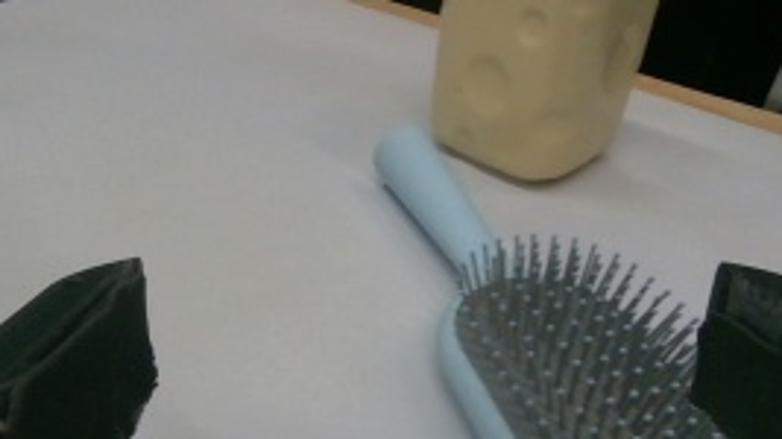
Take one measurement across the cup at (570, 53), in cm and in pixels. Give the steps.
Real size ≈ 9.9 cm
Edge pixels: (441, 32), (640, 65)
Size in pixels = √((640 − 441)² + (65 − 32)²) = 202 px
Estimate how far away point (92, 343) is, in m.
0.076
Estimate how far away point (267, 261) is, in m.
0.262
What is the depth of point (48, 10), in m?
0.523
